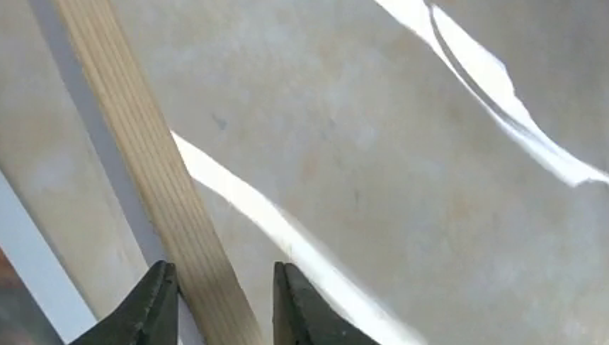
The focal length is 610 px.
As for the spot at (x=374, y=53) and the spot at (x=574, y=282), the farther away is the spot at (x=574, y=282).
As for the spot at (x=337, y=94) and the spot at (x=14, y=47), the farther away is the spot at (x=337, y=94).
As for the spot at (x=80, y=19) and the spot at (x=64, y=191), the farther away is the spot at (x=64, y=191).
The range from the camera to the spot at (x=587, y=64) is 37.5 centimetres.
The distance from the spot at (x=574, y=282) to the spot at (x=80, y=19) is 34.0 centimetres.
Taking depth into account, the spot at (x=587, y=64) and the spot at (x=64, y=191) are 29.9 centimetres apart.
